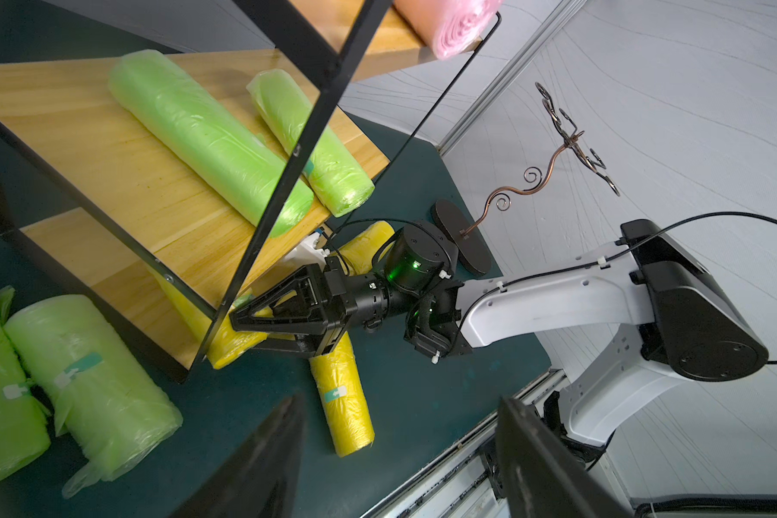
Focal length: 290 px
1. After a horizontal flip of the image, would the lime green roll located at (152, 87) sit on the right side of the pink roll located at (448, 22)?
yes
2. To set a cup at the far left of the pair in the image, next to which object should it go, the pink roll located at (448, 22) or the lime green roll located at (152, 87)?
the lime green roll
